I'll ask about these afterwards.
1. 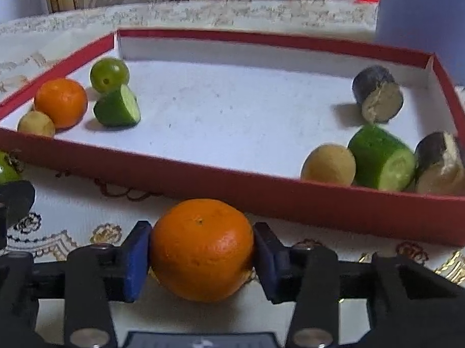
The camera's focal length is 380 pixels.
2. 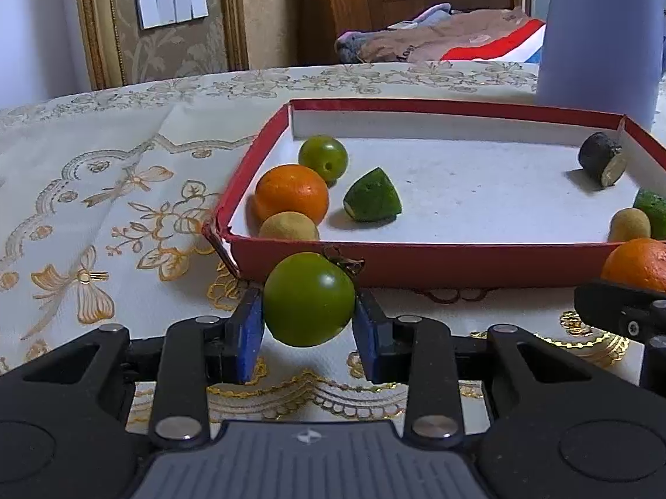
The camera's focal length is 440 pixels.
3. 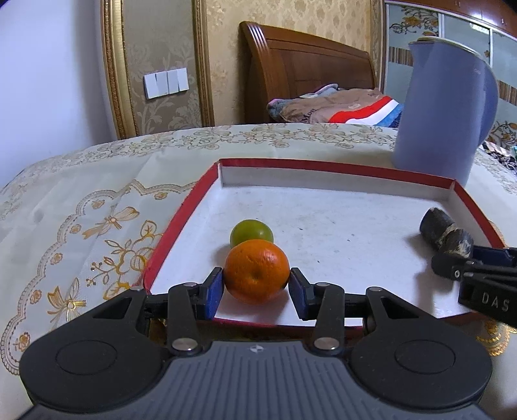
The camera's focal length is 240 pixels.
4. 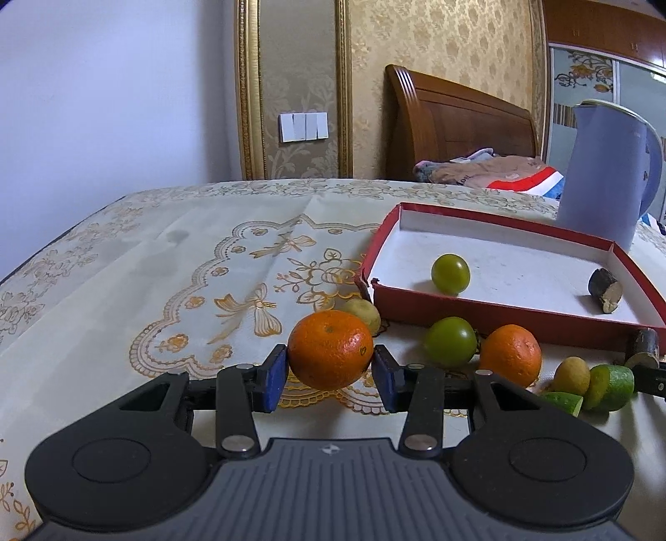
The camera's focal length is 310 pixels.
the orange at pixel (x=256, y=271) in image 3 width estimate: 3.8 cm
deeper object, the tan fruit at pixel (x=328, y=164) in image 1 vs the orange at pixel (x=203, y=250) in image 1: the tan fruit
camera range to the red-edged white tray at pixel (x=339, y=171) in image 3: 26.7 cm
